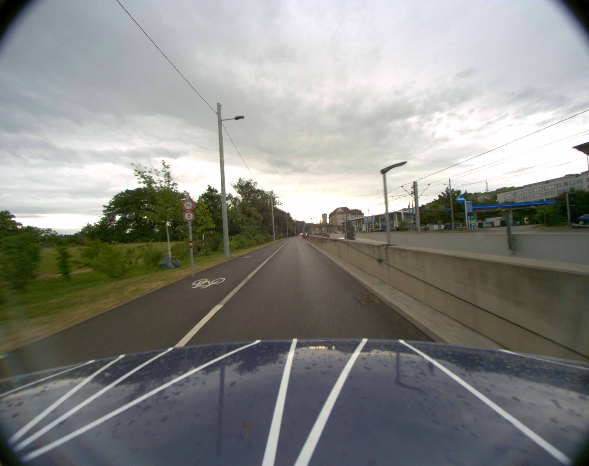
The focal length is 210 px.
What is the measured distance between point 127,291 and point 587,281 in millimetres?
17220

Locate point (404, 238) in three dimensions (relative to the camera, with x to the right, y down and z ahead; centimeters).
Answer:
(1178, 33, 2231)

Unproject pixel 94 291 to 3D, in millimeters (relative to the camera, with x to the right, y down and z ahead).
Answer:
(-6918, 1924, 7107)

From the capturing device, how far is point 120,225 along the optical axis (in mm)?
73364

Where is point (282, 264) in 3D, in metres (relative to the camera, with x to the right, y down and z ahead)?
(-0.72, 1.62, 11.31)

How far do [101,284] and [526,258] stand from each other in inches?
781

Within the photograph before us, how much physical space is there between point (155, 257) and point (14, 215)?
7889cm

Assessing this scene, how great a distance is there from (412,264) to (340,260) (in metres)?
7.04

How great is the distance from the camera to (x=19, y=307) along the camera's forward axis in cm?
545

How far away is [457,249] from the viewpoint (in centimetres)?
1497

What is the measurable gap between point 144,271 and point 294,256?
8.99m

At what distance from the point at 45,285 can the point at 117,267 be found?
10.5 feet

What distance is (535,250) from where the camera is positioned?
33.2 feet

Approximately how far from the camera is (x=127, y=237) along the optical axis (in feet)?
240

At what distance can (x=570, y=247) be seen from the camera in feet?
28.9

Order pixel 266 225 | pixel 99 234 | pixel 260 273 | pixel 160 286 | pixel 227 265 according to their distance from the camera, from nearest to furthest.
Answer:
pixel 160 286, pixel 260 273, pixel 227 265, pixel 266 225, pixel 99 234

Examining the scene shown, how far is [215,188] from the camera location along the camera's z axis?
2745 centimetres

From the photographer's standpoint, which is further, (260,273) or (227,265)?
(227,265)

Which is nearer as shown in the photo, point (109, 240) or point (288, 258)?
point (288, 258)

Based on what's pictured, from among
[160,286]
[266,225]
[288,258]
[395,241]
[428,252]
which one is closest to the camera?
[160,286]

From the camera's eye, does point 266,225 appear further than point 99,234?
No

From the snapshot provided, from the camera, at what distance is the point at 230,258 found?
1491 centimetres

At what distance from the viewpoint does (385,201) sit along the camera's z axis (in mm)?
5450
